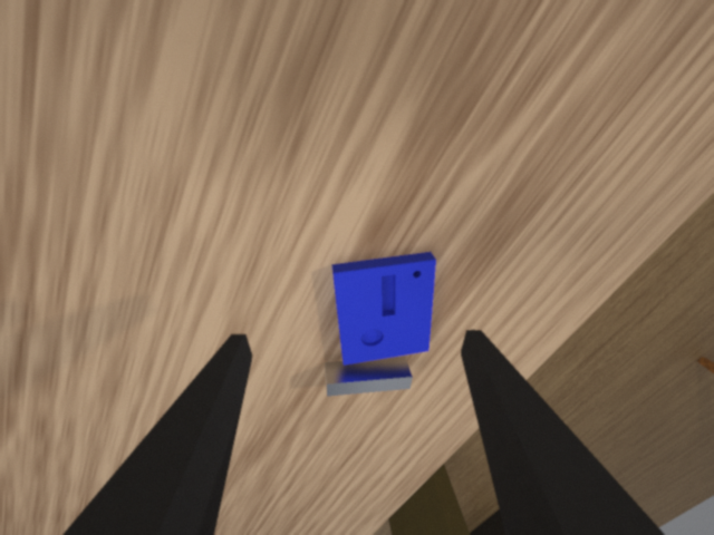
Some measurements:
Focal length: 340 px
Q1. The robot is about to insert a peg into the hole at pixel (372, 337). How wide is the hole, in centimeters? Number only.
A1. 1.8

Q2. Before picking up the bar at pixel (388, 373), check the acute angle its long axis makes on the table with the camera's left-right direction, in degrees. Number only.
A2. 4

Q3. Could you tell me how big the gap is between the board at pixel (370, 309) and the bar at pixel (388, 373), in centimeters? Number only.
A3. 0.7

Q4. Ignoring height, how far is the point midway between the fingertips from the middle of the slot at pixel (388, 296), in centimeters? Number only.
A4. 6.7

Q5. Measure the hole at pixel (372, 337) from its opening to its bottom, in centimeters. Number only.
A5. 0.4

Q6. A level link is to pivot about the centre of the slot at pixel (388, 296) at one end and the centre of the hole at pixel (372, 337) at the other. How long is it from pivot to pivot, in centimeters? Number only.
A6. 3.9

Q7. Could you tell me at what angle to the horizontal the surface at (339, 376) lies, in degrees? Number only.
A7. 90

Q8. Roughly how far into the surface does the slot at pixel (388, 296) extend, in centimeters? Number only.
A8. 0.7

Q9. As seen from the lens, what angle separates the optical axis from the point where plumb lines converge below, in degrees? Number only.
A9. 33

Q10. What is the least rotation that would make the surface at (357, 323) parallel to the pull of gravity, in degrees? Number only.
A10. 90

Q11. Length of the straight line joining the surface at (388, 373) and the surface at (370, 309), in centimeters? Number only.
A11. 6.6

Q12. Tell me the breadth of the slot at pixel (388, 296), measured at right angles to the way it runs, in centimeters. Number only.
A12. 1.0

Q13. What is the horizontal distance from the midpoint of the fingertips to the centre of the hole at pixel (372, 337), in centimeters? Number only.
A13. 9.7

